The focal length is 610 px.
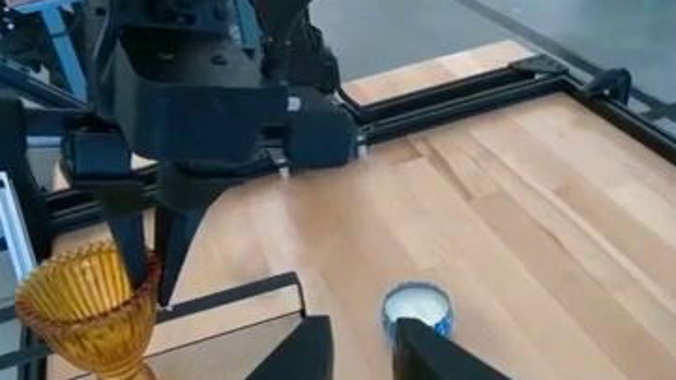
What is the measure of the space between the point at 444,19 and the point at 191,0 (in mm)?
3332

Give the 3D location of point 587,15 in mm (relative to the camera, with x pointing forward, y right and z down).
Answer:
(3250, 1274, -886)

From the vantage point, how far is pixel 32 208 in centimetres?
70.4

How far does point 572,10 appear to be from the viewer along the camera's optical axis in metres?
3.339

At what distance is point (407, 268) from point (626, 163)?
30.6 centimetres

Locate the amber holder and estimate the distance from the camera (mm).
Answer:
[96, 328], 269 mm

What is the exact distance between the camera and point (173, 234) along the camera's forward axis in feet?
0.944

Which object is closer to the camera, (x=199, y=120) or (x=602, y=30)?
(x=199, y=120)

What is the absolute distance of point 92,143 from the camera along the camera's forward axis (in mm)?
251

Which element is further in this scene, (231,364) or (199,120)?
(231,364)

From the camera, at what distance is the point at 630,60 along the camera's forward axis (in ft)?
9.178

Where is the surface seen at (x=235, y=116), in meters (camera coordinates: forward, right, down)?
(0.216, -0.036, -0.025)

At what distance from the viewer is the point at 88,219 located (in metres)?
0.743

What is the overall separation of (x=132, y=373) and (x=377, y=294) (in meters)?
0.326

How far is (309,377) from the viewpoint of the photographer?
7.8cm

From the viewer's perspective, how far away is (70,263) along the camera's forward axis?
29.9 cm

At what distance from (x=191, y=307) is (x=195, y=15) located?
18.2cm

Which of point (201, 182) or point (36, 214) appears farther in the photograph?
point (36, 214)
